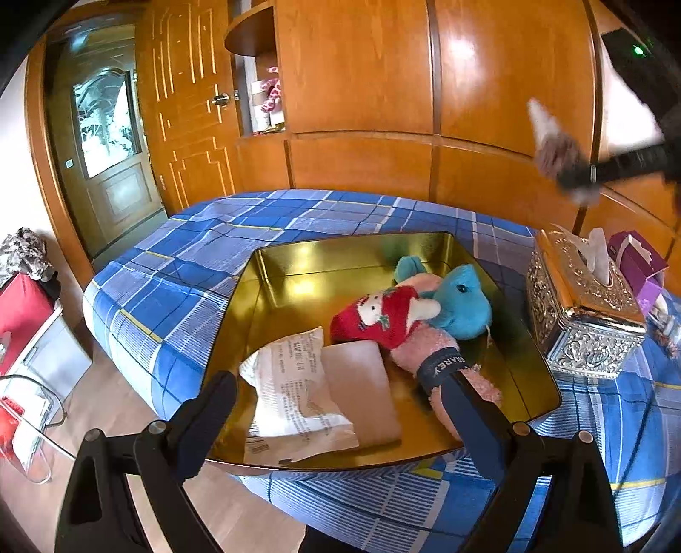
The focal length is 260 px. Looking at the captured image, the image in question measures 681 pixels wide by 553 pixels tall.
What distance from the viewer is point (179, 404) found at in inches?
9.25

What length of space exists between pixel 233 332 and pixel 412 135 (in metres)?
0.532

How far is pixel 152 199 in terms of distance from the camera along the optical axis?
2.641 metres

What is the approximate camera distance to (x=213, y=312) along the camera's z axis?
1.047 ft

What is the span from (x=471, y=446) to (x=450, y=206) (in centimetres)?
58.6

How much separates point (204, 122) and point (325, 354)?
4.740ft

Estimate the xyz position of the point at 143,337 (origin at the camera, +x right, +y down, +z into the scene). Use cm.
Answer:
(-27.5, 5.8, 29.2)

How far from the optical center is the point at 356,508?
151 mm

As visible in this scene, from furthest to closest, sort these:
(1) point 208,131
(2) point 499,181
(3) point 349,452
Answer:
(1) point 208,131, (2) point 499,181, (3) point 349,452

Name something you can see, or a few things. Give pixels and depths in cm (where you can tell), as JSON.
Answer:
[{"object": "white packet", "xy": [294, 395], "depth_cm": 17.5}, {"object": "clear rack", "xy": [25, 408]}, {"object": "door", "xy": [106, 149]}, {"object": "ornate silver tissue box", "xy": [583, 314]}, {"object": "pink sock", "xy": [442, 362], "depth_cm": 19.5}, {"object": "red plush", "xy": [378, 319], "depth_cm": 22.6}]

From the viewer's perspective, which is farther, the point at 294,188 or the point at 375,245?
the point at 294,188

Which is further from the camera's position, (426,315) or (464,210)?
(464,210)

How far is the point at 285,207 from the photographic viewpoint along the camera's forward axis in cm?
58.3

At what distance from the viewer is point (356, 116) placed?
50.0cm

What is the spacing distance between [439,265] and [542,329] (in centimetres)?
18.5

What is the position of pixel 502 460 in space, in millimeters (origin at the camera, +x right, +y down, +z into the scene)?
(48, 47, 54)

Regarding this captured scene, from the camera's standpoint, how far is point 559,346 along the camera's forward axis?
17.2 centimetres

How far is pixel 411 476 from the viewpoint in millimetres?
160
